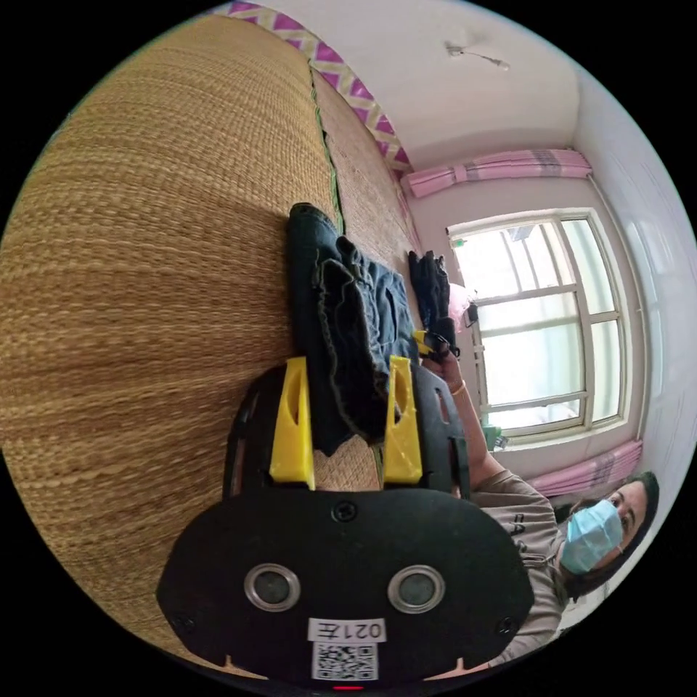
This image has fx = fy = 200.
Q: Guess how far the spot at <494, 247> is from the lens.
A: About 206.0 cm.
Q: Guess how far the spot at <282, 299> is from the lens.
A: About 21.9 cm.
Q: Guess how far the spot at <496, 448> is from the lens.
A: About 210.0 cm.
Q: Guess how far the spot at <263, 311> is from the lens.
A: About 19.6 cm.
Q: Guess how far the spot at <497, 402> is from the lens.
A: About 221.9 cm.
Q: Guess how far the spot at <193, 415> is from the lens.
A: About 12.2 cm.
